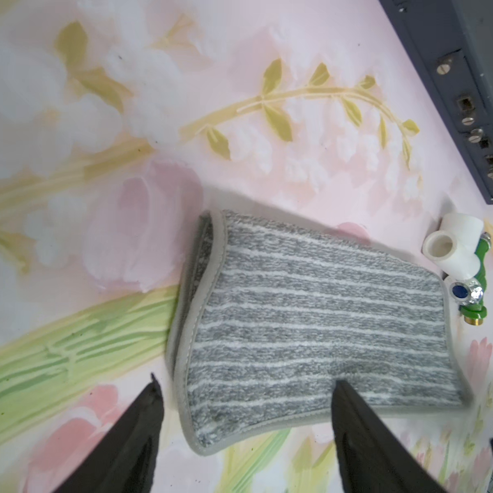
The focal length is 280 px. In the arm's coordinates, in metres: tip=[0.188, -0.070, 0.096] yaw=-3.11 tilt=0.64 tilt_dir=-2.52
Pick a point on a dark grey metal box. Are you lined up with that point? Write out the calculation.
Dark grey metal box: pixel (492, 52)
Going straight down, the gripper lands at: (174, 313)
Gap right in the picture ≈ 0.291 m
Gap up in the picture ≈ 0.189 m
Picture right, in the arm's axes = (cos(yaw), sin(yaw)) = (cos(-3.11), sin(-3.11)) = (-1.000, -0.032)
Picture up, in the arm's axes = (-sin(yaw), cos(yaw)) = (0.032, -1.000)
Move = gap right × picture right + gap up × picture up = 0.291 × (-1.000, -0.032) + 0.189 × (0.032, -1.000) = (-0.285, -0.198) m
Goal = tip + move = (0.188, -0.070) + (-0.285, -0.198) = (-0.097, -0.268) m
Length of the move = √((-0.285)² + (-0.198)²) = 0.347 m
Lined up (within 0.02 m)? 0.347 ≥ 0.02, so no
